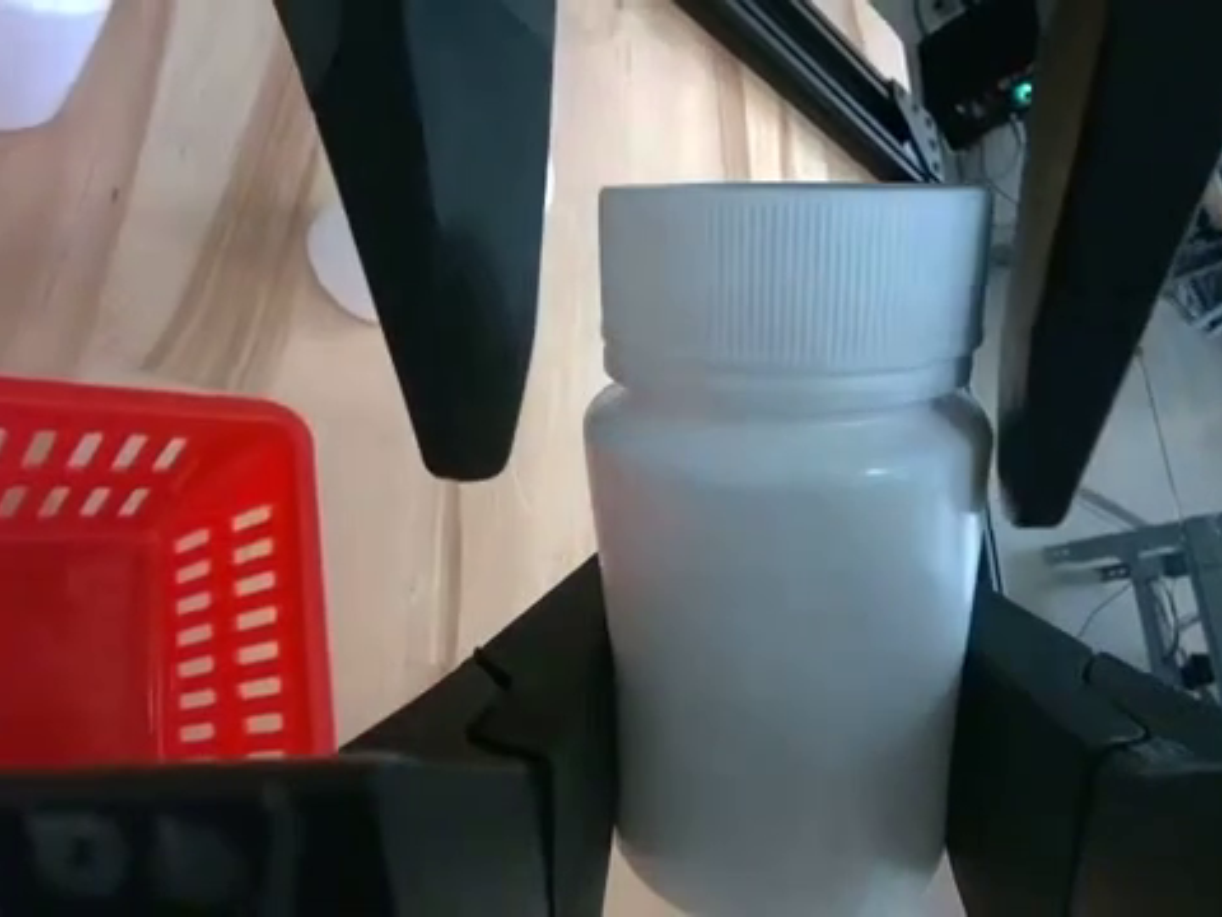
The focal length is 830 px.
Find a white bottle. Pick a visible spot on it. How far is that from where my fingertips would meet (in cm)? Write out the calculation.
Where the fingertips would meet: pixel (781, 594), depth ~ 10.9 cm
White bottle: pixel (787, 429), depth ~ 6.8 cm
Forward = object depth - fingertip depth = 6.8 - 10.9 = -4.1 cm
Right of the fingertips ~ -0.3 cm
Down from the fingertips ~ -2.0 cm
Total distance = sqrt(forward**2 + right**2 + down**2) = sqrt((-4.1)**2 + (-0.3)**2 + (-2.0)**2) = 4.6 cm
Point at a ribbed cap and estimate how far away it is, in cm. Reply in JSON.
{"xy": [810, 278], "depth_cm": 6.5}
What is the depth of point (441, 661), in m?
0.240
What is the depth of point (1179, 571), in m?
2.746
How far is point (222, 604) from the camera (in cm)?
17.6
